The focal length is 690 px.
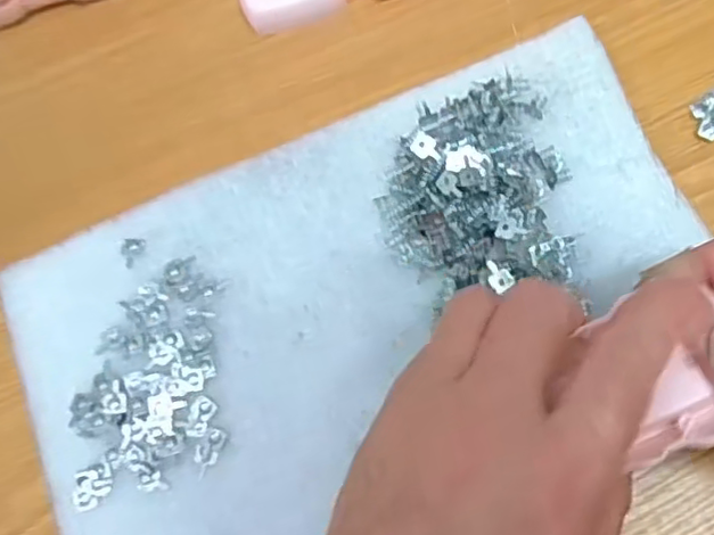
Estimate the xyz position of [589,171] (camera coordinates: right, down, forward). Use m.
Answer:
(0.111, -0.046, 0.314)

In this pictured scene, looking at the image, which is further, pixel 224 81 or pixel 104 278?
pixel 224 81

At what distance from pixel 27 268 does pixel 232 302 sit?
0.326ft

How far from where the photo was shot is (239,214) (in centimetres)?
34.1

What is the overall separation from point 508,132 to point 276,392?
0.16 meters

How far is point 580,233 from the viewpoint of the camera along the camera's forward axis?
12.02 inches

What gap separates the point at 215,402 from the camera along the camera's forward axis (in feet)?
1.04

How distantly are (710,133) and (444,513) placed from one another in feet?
0.78

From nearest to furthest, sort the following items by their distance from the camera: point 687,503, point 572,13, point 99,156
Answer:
point 687,503
point 572,13
point 99,156

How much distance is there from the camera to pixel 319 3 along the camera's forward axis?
36.5cm

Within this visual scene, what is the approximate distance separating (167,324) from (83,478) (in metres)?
0.07

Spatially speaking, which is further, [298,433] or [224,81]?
[224,81]

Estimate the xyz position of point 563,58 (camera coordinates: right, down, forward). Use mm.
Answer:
(104, -105, 331)

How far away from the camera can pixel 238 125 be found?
37.1 cm

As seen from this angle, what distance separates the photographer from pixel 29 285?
0.35 metres

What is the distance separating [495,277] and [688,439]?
4.53 inches

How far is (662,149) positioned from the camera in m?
0.31

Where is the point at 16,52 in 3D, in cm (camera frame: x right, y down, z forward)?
(-17.8, -11.6, 41.0)

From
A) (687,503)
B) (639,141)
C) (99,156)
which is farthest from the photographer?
(99,156)

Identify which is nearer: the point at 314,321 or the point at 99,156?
the point at 314,321

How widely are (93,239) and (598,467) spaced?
26.3 centimetres

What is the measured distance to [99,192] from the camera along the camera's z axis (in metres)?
0.38

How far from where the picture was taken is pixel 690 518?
27.2 cm
